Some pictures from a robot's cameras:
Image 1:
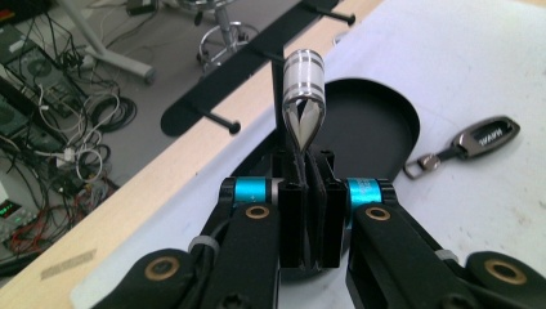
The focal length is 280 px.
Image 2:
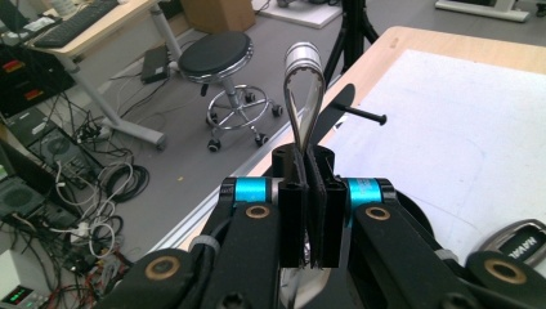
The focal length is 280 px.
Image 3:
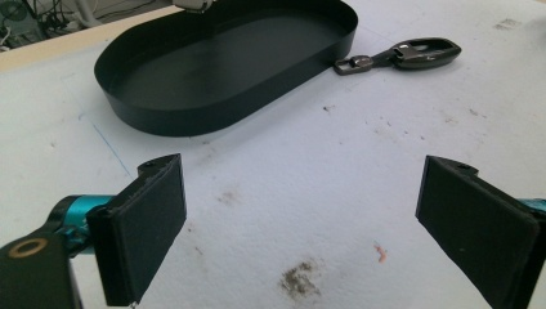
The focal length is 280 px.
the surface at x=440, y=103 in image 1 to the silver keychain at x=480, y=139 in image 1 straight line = 7.9cm
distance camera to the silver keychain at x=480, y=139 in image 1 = 33.6cm
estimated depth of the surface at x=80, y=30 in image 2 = 105.8cm
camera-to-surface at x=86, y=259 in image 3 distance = 16.7cm
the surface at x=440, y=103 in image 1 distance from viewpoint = 39.3cm
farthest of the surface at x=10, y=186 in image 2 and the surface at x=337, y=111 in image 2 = The surface at x=10, y=186 in image 2
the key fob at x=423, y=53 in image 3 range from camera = 30.7cm
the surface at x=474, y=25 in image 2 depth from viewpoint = 163.9cm
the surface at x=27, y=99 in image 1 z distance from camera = 121.1cm
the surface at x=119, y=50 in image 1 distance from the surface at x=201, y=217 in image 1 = 168.2cm
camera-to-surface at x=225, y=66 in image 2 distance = 105.6cm
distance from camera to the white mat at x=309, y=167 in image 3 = 21.9cm
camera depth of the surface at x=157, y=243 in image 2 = 113.6cm
